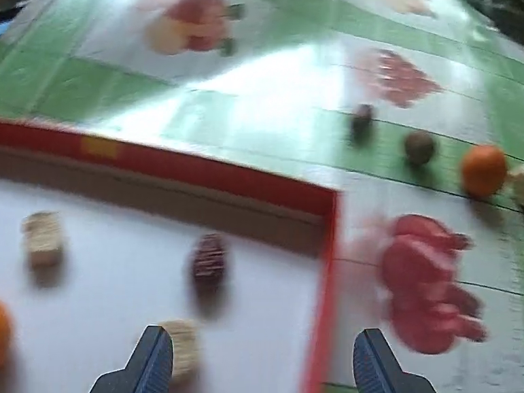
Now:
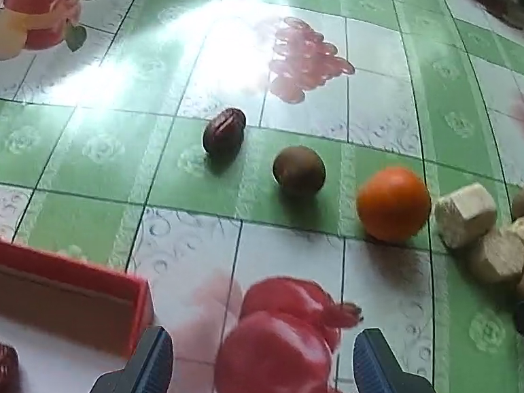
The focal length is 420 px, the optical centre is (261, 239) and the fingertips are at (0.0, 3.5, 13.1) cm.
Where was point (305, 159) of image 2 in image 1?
[424, 138]
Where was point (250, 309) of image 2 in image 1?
[398, 232]
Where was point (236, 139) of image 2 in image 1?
[370, 126]
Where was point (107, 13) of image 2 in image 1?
[250, 32]
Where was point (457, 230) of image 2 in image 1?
out of view
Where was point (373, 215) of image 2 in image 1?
[473, 175]
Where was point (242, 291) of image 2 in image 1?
[390, 221]
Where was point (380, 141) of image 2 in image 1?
[466, 137]
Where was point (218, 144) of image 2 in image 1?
[359, 127]
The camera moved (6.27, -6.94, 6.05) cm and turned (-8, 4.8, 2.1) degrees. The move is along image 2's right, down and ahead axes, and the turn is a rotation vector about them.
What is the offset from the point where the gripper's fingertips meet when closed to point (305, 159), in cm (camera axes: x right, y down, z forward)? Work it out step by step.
Same point in image 1: (424, 138)
Lens distortion: too large to triangulate
Depth ≈ 19.1 cm
Right of the camera = (x - centre x) * depth / focal length = (305 - 261) * 19.1 / 420 = 2.0 cm
Down from the camera = (y - centre y) * depth / focal length = (159 - 239) * 19.1 / 420 = -3.6 cm
From the fingertips = (right, down, depth) - fingertips = (2.0, -3.6, 19.1) - (0.0, 3.5, 13.1) = (2.0, -7.1, 6.0) cm
Between the fingers? no
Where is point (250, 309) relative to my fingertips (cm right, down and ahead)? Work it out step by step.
Same point in image 1: (398, 232)
Lens distortion: small
Without the rotation = (398, 232) rotated by (8, -4.8, -2.1) degrees = (360, 169)
Shift in y = 169 - 309 = -140 px
Pixels from centre = 169 - 239 = -70 px
Depth = (focal length * move down - pixels from centre * move ahead) / shift = (420 * (-6.94) - (-70) * 6.05) / (-140) = (-2914.8 - (-423.5)) / (-140) = -2491.3 / (-140) = 17.8 cm
Right of the camera = (x - centre x) * depth / focal length = (250 - 261) * 17.8 / 420 = -0.5 cm
Down from the camera = (y - centre y) * depth / focal length = (309 - 239) * 17.8 / 420 = 3.0 cm
From the fingertips = (right, down, depth) - fingertips = (-0.5, 3.0, 17.8) - (0.0, 3.5, 13.1) = (-0.5, -0.5, 4.7) cm
Between the fingers? no
